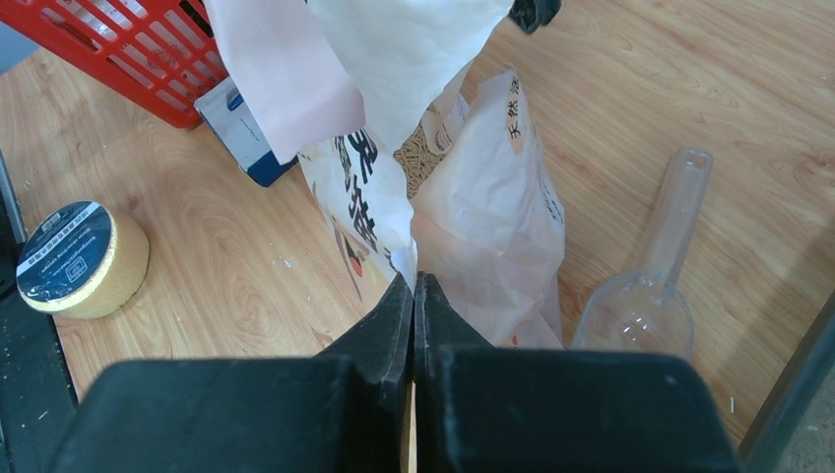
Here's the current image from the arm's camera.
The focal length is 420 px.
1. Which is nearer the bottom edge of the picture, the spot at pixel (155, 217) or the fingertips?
The fingertips are closer to the bottom edge than the spot at pixel (155, 217).
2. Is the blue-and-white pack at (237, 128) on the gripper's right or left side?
Left, as far as I can tell.
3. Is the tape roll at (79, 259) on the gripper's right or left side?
Left, as far as I can tell.
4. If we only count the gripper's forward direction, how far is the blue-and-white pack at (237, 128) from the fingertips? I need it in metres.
0.236 metres along the approach axis.
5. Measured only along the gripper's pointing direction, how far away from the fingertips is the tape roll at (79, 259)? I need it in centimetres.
13.3 centimetres or so.
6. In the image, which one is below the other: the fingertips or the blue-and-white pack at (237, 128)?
The fingertips appear below the blue-and-white pack at (237, 128) in the image.
